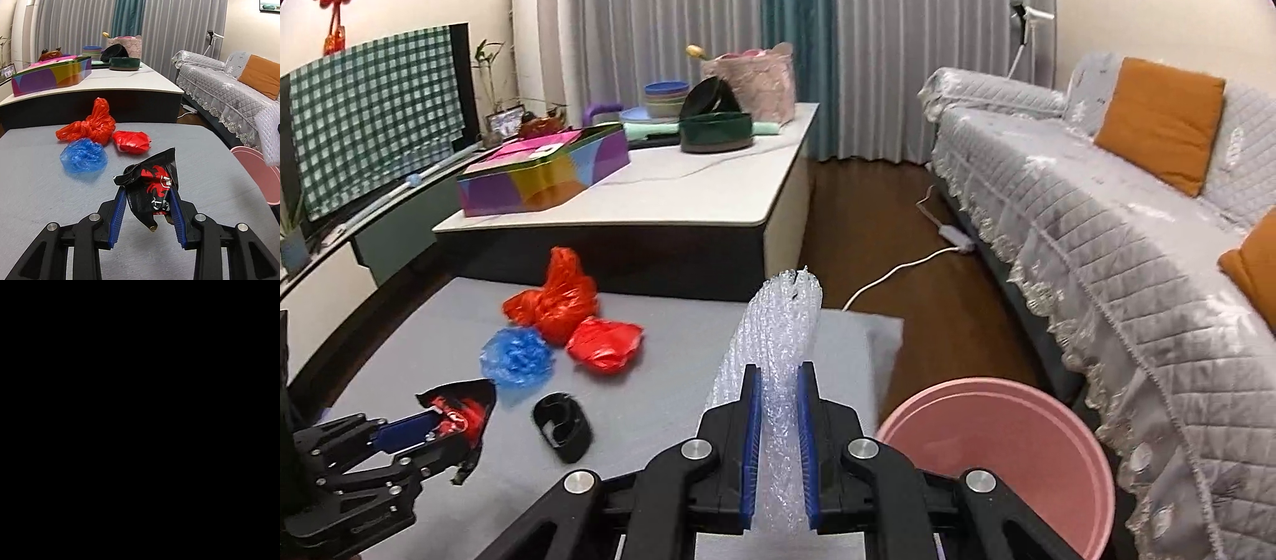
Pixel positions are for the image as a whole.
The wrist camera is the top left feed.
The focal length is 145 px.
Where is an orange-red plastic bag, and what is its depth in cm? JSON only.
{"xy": [91, 124], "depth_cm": 28.0}
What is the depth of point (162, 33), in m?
1.561
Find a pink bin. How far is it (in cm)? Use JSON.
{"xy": [263, 174], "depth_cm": 42.4}
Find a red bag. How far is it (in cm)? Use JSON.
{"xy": [131, 141], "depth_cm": 28.3}
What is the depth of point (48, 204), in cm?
18.2
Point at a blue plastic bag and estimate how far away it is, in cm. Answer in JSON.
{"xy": [83, 158], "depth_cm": 24.9}
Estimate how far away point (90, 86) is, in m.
0.330
